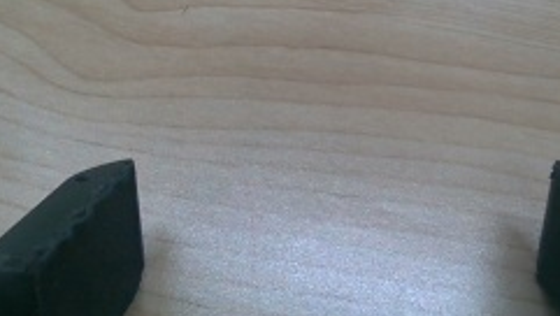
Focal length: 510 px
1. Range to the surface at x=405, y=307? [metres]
0.099m
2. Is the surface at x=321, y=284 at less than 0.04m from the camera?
no
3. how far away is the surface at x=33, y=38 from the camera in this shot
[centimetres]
13.4cm
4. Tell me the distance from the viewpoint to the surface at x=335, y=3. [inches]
5.4in
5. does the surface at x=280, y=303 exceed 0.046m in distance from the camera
yes
